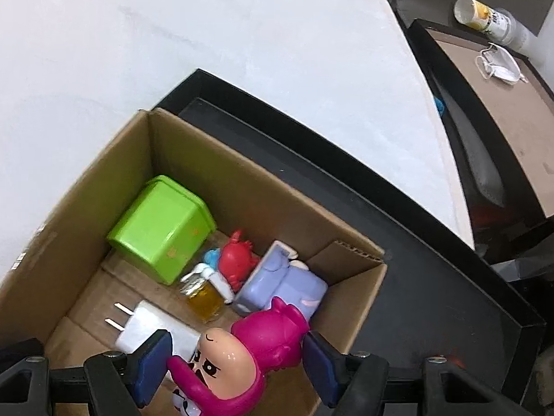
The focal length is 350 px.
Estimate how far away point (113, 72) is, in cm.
30.3
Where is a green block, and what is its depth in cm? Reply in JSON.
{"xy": [164, 227], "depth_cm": 20.5}
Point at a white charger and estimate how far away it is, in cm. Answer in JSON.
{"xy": [146, 319], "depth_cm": 22.1}
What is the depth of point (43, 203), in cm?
25.7
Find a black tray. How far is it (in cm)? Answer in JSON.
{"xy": [440, 302], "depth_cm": 28.1}
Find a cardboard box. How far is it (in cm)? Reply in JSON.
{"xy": [59, 295], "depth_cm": 20.1}
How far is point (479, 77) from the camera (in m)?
0.446
